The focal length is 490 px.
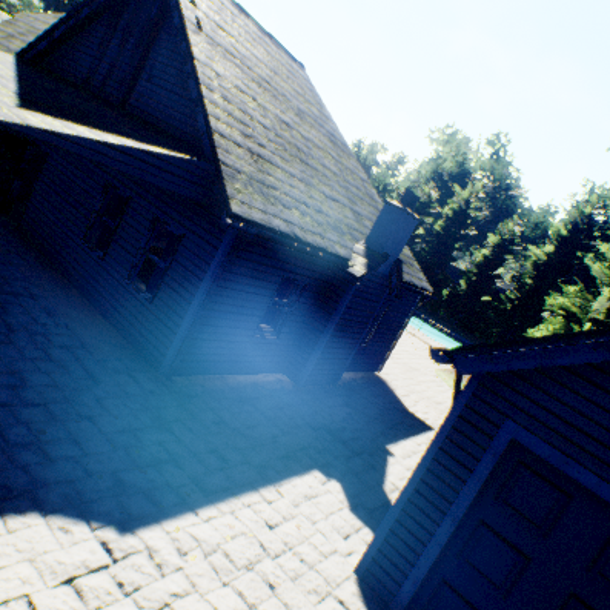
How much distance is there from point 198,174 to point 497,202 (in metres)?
70.1

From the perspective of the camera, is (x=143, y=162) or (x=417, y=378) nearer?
(x=143, y=162)

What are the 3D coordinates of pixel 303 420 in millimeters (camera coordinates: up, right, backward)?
(-2476, -43, -10896)

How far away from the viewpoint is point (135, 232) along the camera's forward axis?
10350 millimetres

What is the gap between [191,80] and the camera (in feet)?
30.6

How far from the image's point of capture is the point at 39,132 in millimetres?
6253

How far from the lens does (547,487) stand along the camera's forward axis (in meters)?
5.95

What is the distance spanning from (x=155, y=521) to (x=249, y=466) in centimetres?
230

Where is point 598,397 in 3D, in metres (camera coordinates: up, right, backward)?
(-1.02, 3.33, -5.71)

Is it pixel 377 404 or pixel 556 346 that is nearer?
pixel 556 346

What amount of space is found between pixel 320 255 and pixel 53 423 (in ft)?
19.8

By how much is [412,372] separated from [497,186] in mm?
54154

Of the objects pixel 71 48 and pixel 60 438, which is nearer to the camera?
pixel 60 438

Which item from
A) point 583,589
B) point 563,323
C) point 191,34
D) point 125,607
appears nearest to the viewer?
point 125,607

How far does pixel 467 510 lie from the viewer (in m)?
6.40

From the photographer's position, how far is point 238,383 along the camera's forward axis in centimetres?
1098

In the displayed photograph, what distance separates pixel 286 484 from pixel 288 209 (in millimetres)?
5294

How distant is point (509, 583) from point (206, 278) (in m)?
6.46

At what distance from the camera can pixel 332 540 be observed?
7491mm

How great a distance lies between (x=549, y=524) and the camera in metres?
5.91

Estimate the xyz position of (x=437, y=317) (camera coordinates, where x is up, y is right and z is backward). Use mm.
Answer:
(-1072, 13496, -50761)

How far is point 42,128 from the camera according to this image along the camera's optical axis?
246 inches

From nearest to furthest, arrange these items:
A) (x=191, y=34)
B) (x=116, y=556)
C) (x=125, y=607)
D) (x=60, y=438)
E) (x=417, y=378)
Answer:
(x=125, y=607)
(x=116, y=556)
(x=60, y=438)
(x=191, y=34)
(x=417, y=378)
